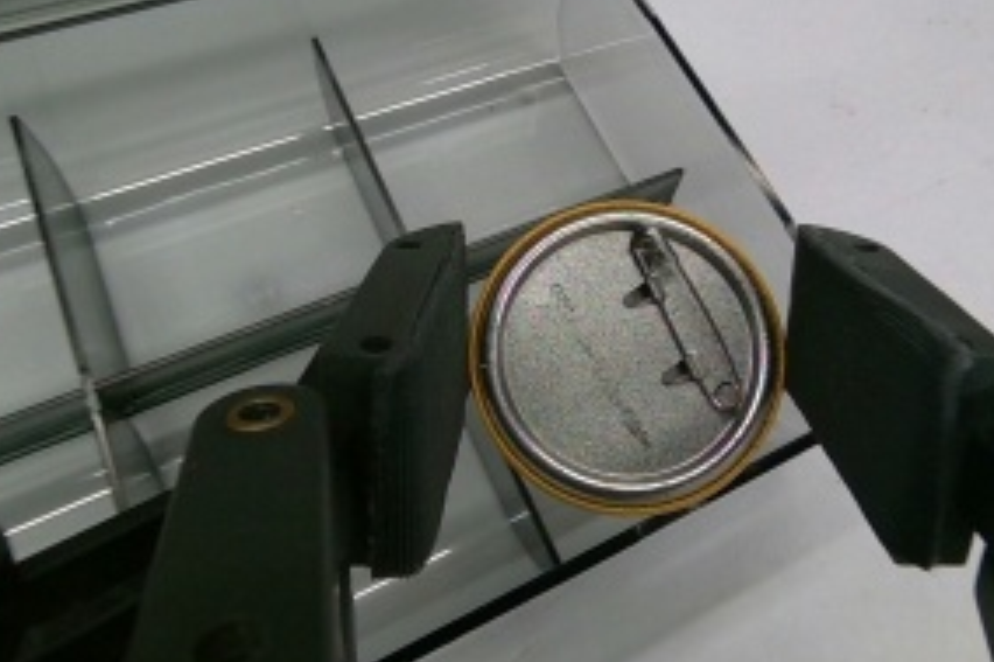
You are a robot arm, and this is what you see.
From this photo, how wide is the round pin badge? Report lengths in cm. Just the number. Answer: 4.0
